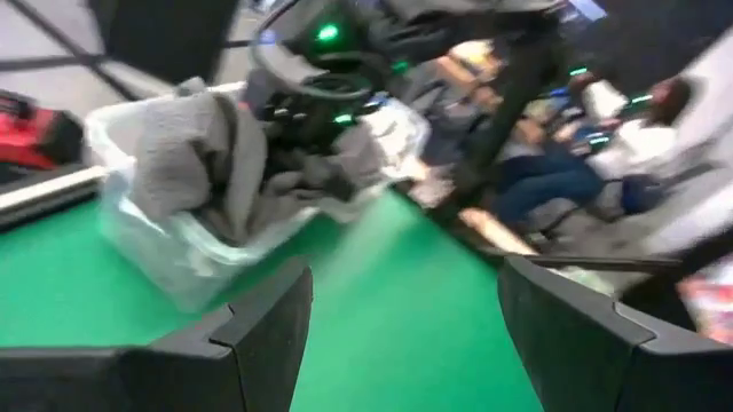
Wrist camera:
[INFO] approach-axis distance from the fingertips to the dark grey towel @ (183,149) (centimetres): 22.8
[INFO] the dark grey towel @ (183,149) lateral offset relative to the gripper (centimetres): left 17.6
